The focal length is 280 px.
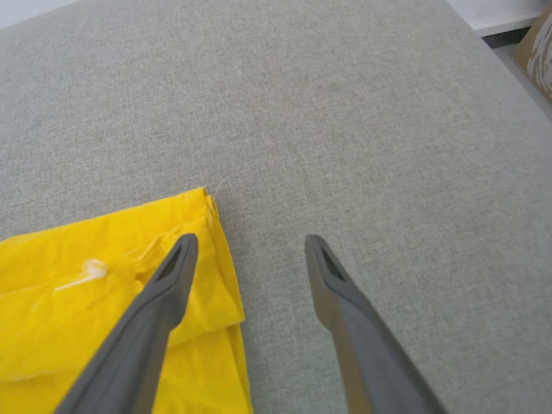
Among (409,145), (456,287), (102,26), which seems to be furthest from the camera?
(102,26)

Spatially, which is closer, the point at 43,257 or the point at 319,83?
the point at 43,257

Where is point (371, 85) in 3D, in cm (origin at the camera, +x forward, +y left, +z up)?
(20.0, -6.5, 8.4)

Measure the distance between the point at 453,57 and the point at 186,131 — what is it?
20.4 centimetres

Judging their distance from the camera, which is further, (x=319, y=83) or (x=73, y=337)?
(x=319, y=83)

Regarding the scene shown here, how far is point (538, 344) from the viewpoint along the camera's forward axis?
144 mm

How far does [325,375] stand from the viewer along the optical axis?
138 mm

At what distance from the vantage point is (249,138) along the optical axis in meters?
0.18

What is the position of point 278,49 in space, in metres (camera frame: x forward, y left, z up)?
(0.216, -0.001, 0.120)

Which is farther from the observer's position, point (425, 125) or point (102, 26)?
point (102, 26)

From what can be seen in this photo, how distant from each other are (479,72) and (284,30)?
148 millimetres

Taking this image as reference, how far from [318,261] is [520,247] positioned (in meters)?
0.14

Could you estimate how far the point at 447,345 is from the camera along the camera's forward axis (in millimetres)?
144

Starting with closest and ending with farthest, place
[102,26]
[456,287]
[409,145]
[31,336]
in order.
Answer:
[31,336], [456,287], [409,145], [102,26]

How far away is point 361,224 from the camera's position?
16.2 cm

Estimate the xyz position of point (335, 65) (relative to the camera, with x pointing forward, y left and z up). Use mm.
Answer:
(208, -43, 102)

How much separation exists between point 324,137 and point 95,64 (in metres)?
0.20

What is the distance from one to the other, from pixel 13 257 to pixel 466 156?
0.27 m

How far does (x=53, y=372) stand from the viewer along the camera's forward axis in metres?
0.12

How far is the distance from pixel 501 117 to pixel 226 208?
0.19 metres

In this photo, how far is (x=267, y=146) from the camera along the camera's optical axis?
0.18 meters

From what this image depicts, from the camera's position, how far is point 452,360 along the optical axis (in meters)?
0.14

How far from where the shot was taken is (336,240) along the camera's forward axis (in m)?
0.16
